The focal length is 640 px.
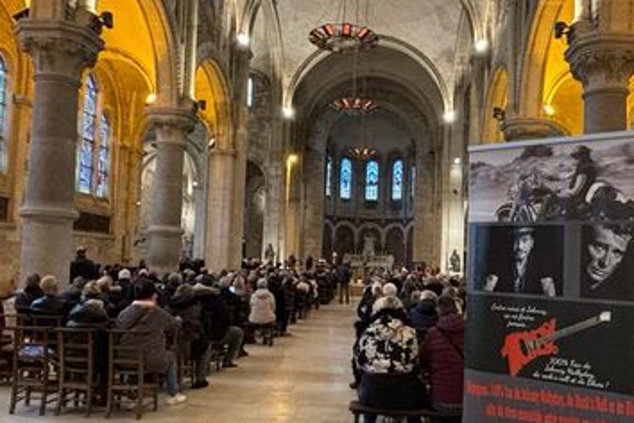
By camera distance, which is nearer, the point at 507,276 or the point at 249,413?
the point at 507,276

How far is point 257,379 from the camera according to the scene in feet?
26.9

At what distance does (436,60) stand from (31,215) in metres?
24.2

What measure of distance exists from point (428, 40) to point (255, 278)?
2108 centimetres

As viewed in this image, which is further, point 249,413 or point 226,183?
point 226,183

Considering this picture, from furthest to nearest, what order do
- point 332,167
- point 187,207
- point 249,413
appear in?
1. point 332,167
2. point 187,207
3. point 249,413

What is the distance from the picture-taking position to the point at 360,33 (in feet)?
68.4

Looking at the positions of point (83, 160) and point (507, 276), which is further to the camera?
point (83, 160)

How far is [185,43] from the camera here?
56.3 feet

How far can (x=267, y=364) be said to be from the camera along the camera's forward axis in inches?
370

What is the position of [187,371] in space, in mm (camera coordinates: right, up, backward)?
(-1648, -2058, -8265)

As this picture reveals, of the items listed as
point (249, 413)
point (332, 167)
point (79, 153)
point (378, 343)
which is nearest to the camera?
point (378, 343)

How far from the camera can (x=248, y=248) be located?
37840 mm

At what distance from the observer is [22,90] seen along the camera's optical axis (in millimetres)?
17325

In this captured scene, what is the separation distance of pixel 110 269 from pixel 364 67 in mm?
25498

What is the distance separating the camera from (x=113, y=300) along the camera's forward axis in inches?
323

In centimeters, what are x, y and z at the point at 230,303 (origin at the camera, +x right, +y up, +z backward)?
(-126, -136, -948)

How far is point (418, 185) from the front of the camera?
40.9m

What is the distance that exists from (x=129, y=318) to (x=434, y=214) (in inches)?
1371

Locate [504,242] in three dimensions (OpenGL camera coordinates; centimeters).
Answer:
(76, -13, -253)

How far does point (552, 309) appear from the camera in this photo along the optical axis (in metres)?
2.33

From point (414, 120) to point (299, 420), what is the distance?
1459 inches

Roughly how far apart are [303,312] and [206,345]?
9552mm
